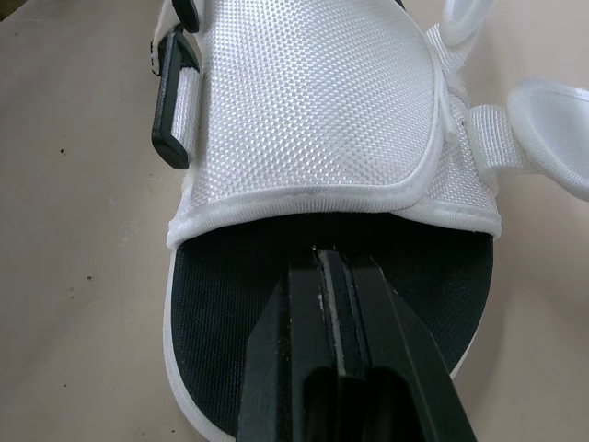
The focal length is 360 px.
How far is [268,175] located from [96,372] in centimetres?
8.1

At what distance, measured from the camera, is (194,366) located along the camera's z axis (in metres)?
0.083

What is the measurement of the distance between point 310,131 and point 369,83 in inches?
1.11

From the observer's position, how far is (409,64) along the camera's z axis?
0.113m

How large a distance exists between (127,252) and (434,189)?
100mm

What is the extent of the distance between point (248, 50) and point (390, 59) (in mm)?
44

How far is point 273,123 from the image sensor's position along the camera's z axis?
8.8 cm

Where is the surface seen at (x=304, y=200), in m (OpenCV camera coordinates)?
(0.002, -0.005, 0.080)

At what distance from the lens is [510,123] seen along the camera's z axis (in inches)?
3.92

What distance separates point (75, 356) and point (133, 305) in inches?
0.86

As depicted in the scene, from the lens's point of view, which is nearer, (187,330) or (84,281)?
(187,330)

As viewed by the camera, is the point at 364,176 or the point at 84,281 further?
the point at 84,281

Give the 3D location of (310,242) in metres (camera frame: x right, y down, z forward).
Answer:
(0.004, 0.006, 0.102)

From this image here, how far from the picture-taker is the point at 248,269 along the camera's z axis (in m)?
0.094

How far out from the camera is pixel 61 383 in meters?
0.104

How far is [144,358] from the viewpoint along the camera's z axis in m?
0.107

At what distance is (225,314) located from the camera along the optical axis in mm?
88

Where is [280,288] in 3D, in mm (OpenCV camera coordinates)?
(-3, 14, 74)

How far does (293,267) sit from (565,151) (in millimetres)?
81

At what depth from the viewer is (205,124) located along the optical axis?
93 mm

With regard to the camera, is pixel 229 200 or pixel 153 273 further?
pixel 153 273
